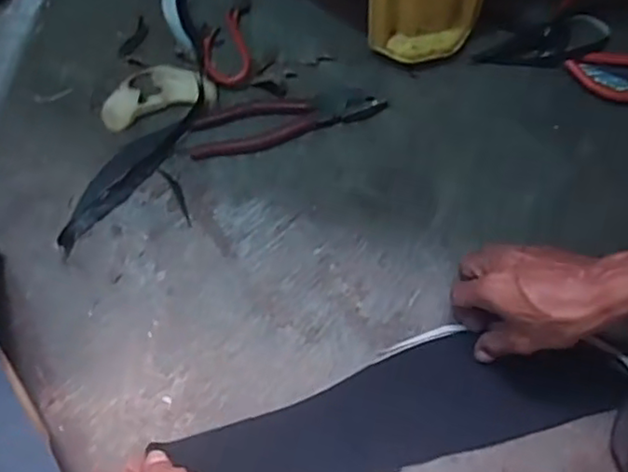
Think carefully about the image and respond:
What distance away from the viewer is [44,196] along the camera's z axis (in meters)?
0.62

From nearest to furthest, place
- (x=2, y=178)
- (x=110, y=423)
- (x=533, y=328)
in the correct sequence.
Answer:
(x=533, y=328) → (x=110, y=423) → (x=2, y=178)

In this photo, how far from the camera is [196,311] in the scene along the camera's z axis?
0.59 metres

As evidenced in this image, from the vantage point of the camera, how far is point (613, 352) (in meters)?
0.56

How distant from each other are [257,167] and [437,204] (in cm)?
17.7

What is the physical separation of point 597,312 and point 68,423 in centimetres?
44.8

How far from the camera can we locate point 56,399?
1.871ft

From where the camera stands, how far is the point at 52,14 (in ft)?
2.21

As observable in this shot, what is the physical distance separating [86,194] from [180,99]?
0.13m

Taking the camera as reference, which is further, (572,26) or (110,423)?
(572,26)

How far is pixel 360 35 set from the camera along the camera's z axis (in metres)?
0.66

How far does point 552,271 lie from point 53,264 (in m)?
0.45

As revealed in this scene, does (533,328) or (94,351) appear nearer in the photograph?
(533,328)

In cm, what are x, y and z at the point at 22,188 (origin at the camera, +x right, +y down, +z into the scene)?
(-28.2, -4.6, 62.0)

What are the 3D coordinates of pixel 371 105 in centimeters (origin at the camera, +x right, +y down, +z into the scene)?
(5.7, -12.8, 63.1)

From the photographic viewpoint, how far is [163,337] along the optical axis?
0.58 m

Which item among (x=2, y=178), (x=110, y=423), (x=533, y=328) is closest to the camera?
(x=533, y=328)

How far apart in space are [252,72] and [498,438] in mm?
414

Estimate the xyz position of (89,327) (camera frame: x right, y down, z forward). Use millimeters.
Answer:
(-206, 84, 589)

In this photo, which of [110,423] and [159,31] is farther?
[159,31]

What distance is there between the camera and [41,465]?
1.521ft

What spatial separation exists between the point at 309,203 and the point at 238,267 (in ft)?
0.30

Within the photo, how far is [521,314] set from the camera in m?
0.49
